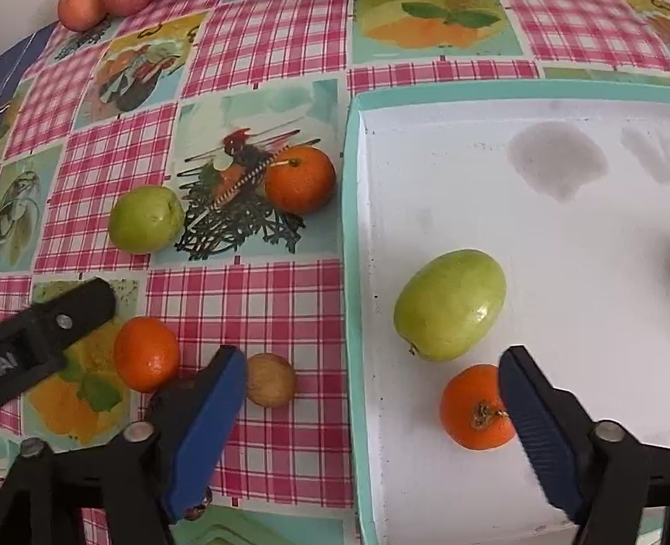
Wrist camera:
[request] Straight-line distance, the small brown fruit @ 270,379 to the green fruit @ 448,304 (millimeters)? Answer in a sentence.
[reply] Measured in 3D, the distance from the small brown fruit @ 270,379 to the green fruit @ 448,304 is 81 millimeters.
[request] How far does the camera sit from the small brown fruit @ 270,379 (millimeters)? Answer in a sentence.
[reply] The small brown fruit @ 270,379 lies at roughly 165 millimeters from the camera.
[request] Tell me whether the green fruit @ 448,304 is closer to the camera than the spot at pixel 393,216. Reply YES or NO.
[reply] YES
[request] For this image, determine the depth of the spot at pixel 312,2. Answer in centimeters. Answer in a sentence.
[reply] Along the camera's viewing axis, the spot at pixel 312,2 is 26.2 centimeters out.
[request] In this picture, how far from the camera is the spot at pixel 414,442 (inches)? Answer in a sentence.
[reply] The spot at pixel 414,442 has a depth from the camera of 6.5 inches.
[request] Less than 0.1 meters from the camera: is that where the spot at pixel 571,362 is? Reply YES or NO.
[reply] NO
